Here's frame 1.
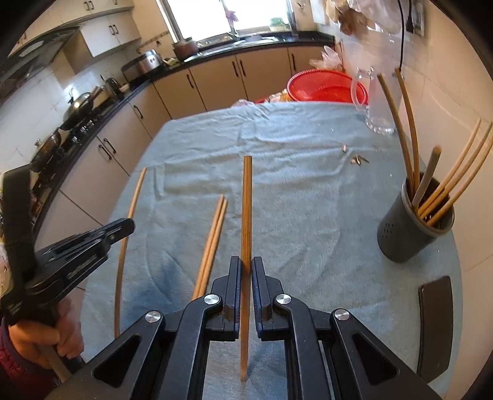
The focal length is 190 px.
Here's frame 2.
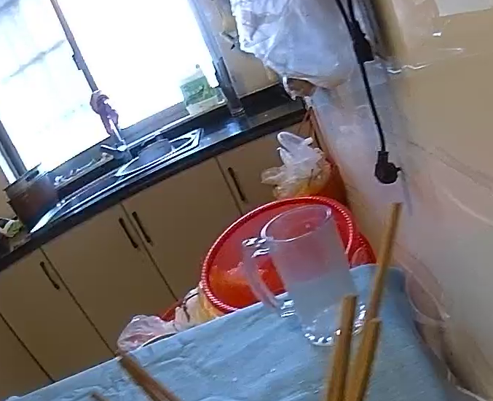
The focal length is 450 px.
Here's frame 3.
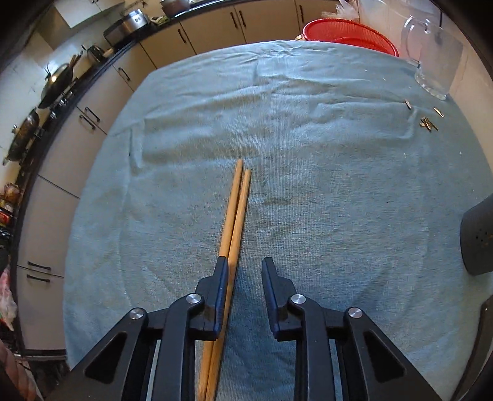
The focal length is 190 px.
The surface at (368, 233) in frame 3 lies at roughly 125 mm from the camera.
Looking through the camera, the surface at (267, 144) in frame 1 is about 363 mm away.
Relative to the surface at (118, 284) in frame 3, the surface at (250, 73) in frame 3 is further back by 66 mm.
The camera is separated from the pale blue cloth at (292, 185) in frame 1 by 296 mm.
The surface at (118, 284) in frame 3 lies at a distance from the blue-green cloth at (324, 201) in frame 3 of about 217 mm.
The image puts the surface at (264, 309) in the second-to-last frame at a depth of 624 mm.
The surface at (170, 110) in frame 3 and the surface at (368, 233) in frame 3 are 288 mm apart.
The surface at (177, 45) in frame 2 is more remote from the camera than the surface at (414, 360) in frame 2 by 1553 mm.
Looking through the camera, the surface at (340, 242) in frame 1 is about 229 mm away.
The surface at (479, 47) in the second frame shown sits 320 mm from the camera.
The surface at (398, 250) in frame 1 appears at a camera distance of 174 mm.
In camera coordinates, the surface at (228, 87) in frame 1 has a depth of 1211 mm.
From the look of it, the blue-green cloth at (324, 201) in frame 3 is 143 mm from the camera.
